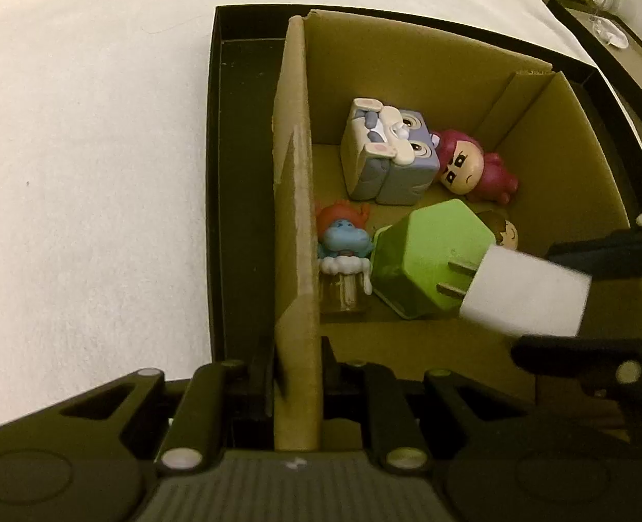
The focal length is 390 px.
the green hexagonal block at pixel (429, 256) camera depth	6.2 inches
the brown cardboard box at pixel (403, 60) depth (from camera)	6.7 inches
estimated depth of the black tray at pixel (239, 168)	8.5 inches
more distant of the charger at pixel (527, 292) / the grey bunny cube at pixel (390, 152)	the grey bunny cube
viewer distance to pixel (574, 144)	6.6 inches
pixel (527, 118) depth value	7.8 inches
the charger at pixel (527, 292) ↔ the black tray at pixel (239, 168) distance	6.6 inches
